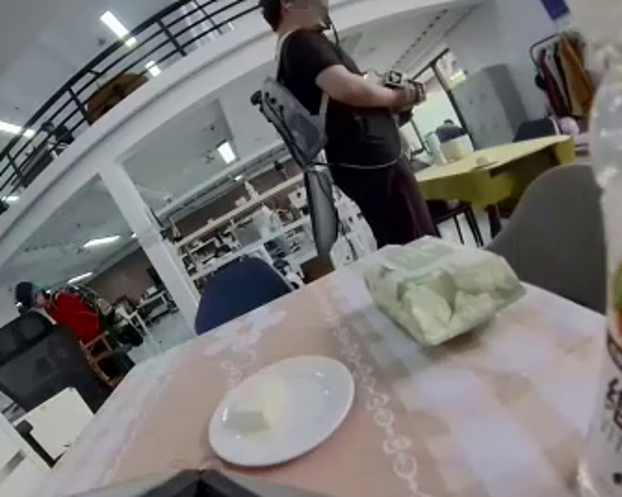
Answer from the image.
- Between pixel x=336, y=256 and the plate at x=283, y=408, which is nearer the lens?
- the plate at x=283, y=408
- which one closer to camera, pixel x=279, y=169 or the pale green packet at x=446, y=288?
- the pale green packet at x=446, y=288
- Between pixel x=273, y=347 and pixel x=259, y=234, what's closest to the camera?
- pixel x=273, y=347
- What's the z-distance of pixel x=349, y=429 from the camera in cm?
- about 19.7 cm
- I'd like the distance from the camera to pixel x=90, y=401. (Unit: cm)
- about 93.8 cm
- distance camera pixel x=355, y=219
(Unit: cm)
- about 323.2 cm
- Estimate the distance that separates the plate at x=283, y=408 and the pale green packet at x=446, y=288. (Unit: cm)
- about 18.2 cm
